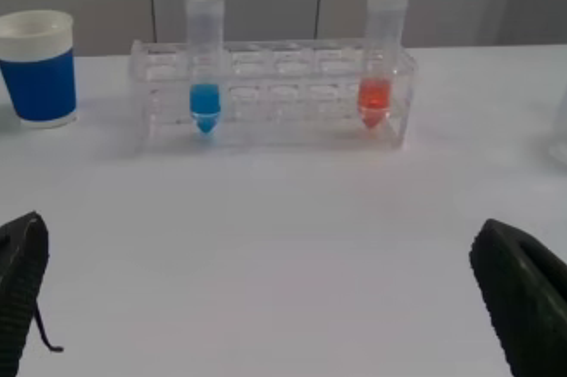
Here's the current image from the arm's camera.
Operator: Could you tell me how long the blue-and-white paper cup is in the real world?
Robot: 107 millimeters
